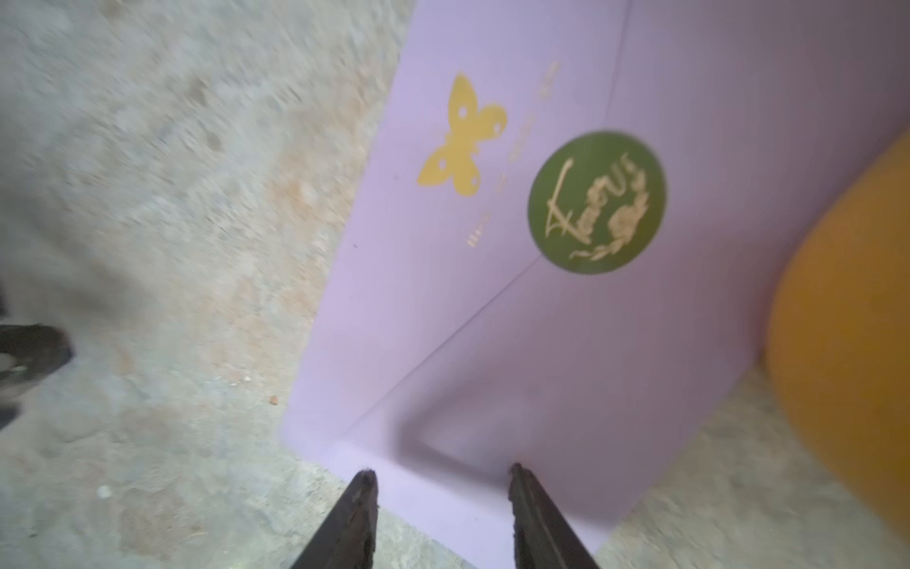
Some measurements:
in the cam frame, jaws up or down toward the lilac envelope at column 541, row 344 Answer: up
What's the forward offset of the lilac envelope at column 541, row 344 from the fingertips along the tool axis? Answer: 0.015 meters
Work out how far left or right the lilac envelope at column 541, row 344 is from the claw. Answer: 0.028 meters right
